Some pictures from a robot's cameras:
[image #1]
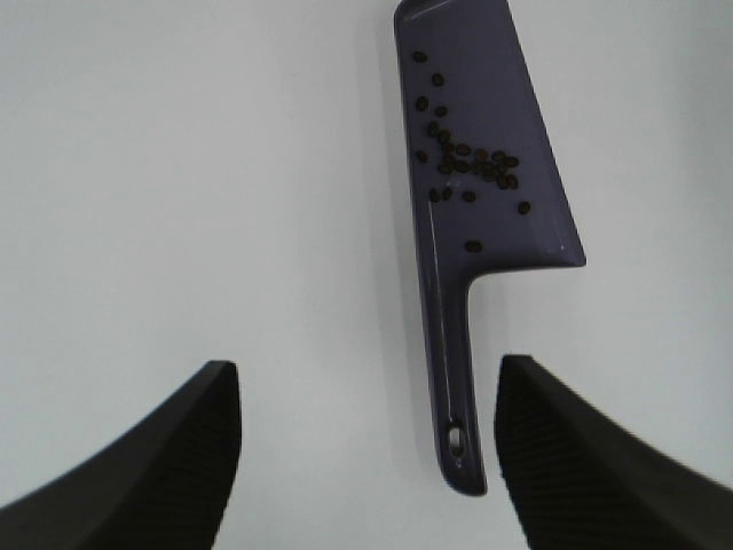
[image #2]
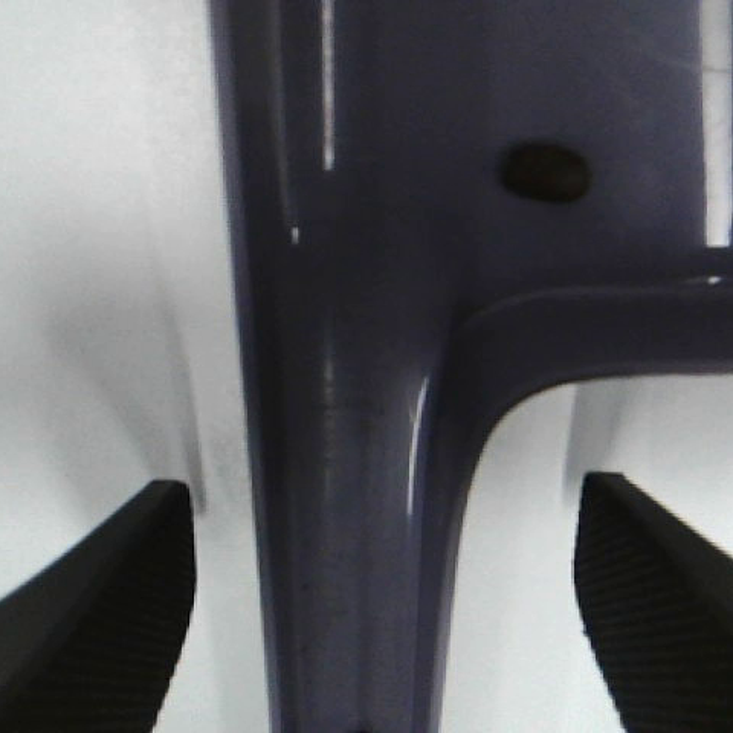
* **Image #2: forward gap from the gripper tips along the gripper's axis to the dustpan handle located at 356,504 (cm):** 1.3
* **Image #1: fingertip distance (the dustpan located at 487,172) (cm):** 28.7
